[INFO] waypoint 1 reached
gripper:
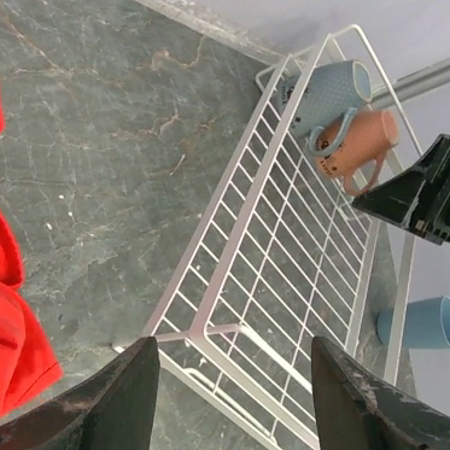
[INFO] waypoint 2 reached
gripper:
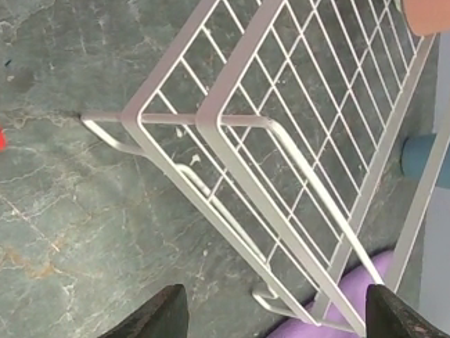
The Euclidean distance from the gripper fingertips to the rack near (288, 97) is 35.2 centimeters.
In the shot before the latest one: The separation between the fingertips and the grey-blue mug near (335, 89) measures 42.0 centimeters.
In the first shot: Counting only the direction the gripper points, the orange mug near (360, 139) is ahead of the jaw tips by 38.3 centimeters.
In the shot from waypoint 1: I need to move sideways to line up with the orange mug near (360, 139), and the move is 14.1 centimeters to the right.
